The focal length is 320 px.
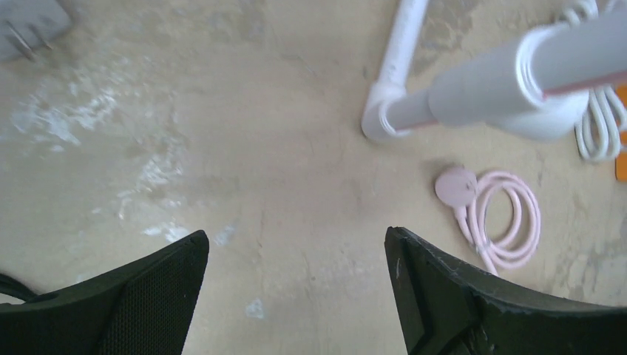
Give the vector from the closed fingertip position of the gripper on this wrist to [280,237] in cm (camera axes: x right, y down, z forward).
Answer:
(-2.5, 2.5, 12.7)

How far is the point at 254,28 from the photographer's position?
0.269 m

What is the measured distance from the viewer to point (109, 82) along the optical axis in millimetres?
240

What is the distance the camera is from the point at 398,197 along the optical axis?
30.6 cm

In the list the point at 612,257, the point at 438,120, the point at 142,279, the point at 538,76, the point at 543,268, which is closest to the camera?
the point at 142,279

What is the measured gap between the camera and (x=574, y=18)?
0.362m

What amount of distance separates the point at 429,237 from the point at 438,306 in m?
0.234

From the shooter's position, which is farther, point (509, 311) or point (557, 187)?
point (557, 187)

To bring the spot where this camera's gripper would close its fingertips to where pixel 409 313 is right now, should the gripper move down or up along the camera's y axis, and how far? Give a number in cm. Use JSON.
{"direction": "down", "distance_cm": 2.6}

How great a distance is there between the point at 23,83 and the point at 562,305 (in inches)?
12.67

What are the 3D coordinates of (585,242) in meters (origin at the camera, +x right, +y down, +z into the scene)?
(0.318, 0.075, 0.374)

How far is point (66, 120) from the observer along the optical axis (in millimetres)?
232

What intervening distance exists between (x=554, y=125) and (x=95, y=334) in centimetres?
19.3

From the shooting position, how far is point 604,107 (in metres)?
0.360

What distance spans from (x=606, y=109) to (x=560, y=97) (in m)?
0.332

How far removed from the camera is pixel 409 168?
309 millimetres

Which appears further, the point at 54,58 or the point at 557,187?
the point at 557,187

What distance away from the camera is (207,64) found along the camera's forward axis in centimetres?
25.9

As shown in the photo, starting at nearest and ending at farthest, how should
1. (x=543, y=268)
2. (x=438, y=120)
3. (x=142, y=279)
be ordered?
(x=142, y=279)
(x=438, y=120)
(x=543, y=268)

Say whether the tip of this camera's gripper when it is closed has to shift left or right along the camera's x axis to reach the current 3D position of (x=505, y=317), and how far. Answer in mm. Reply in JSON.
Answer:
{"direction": "right", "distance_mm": 46}

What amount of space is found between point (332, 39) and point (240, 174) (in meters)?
0.147

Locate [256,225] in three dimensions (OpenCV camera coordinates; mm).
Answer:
(-52, 39, 270)

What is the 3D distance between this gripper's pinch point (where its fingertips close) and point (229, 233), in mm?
135

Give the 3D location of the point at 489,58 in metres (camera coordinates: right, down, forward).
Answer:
(0.076, -0.055, 0.141)

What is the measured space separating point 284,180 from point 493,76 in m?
0.181

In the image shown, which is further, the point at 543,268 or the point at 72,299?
the point at 543,268

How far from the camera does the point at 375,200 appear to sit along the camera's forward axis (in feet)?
0.983
